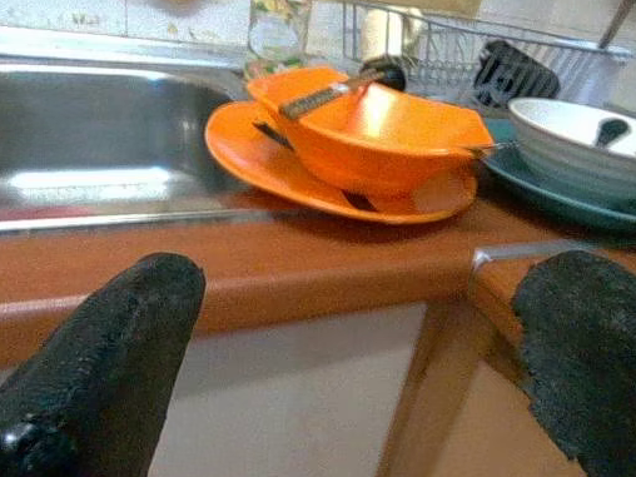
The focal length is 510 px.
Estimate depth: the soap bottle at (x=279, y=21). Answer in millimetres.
619mm

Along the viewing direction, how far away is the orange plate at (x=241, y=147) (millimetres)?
400mm

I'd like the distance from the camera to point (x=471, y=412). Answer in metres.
0.387m

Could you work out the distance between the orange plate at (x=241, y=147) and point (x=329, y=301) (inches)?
6.4in

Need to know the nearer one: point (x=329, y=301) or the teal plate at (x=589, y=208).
point (x=329, y=301)

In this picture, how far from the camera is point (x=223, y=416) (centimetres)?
34.7cm

